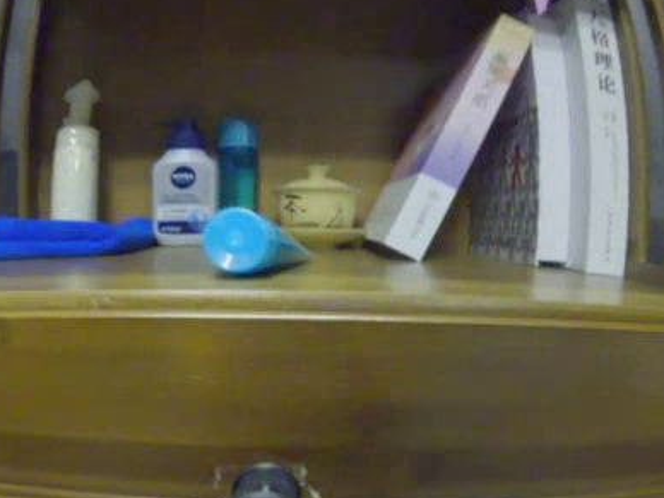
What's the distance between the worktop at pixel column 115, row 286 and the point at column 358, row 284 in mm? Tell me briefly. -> Just about 101mm.
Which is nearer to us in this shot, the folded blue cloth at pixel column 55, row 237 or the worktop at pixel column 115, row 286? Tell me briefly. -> That would be the worktop.
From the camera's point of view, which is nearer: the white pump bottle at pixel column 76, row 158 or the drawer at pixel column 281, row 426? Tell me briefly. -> The closer one is the drawer.
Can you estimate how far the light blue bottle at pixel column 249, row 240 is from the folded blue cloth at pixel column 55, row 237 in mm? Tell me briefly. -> roughly 233mm
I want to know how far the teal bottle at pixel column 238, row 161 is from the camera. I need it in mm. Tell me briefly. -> Depth: 511mm.
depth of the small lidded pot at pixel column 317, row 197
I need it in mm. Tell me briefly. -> Roughly 468mm.
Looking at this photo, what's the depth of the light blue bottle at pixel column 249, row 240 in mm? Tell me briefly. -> 240mm.
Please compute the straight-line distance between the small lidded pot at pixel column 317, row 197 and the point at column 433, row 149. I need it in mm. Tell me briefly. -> They're about 128mm apart.
